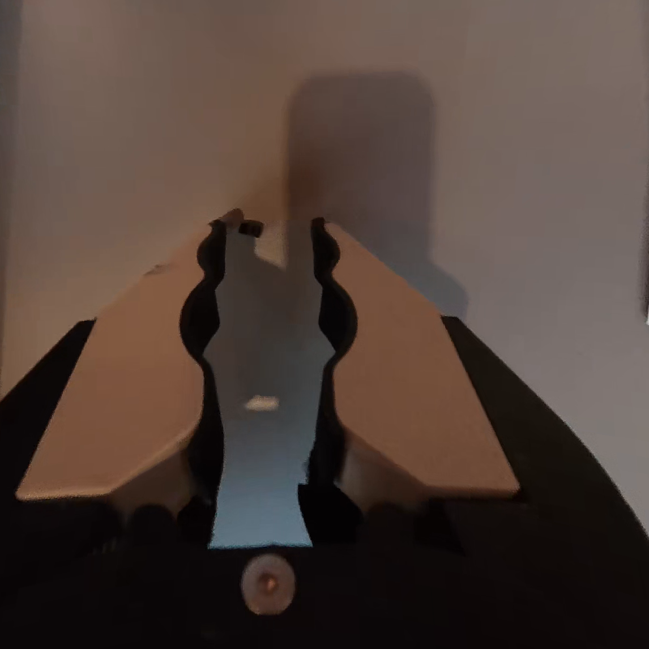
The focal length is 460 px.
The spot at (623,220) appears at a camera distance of 6 inches.
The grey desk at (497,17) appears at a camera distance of 6 inches.
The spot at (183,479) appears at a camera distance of 3 inches.
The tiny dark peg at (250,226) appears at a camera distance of 6 inches.
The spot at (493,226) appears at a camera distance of 6 inches.
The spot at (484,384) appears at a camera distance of 3 inches.
